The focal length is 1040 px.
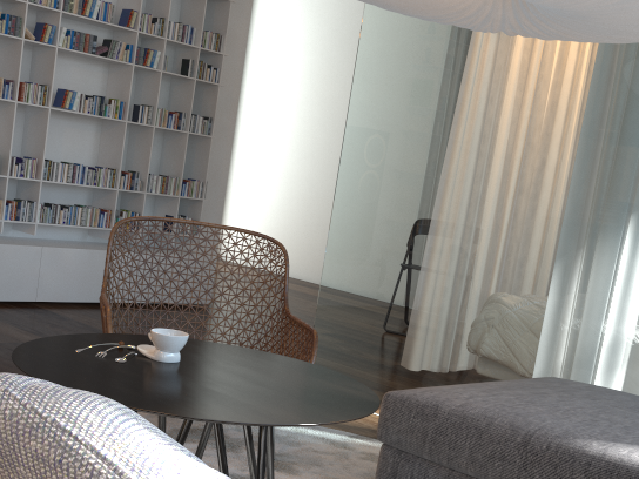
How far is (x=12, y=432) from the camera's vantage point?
59 cm

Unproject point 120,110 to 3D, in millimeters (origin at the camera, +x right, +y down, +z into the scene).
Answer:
(-1152, -739, 6147)

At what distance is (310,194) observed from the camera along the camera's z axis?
9179 millimetres

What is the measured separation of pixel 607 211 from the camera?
12.2ft

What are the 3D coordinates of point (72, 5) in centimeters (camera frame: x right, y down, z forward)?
(-134, -126, 581)

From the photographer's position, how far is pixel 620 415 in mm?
2859

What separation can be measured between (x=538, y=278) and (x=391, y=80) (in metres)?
1.10

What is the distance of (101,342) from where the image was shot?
2.60 m

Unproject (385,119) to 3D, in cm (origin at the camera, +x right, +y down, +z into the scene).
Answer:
(28, -50, 443)

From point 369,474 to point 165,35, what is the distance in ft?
12.0

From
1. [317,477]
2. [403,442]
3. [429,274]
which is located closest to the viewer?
[403,442]

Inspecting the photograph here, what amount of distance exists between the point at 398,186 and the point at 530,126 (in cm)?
65

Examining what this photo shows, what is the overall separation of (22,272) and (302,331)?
255 cm

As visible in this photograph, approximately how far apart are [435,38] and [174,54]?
9.00 feet

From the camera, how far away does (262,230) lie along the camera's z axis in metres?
9.55

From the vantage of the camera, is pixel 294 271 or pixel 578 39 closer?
pixel 578 39

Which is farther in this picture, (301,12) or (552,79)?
(301,12)

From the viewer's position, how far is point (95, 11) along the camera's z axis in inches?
233

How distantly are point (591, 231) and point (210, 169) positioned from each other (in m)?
3.69

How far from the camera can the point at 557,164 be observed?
12.7ft

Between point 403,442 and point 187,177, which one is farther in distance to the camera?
point 187,177

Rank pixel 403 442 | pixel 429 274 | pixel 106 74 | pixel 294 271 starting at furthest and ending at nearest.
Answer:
pixel 294 271 → pixel 106 74 → pixel 429 274 → pixel 403 442

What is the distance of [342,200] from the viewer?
456 centimetres
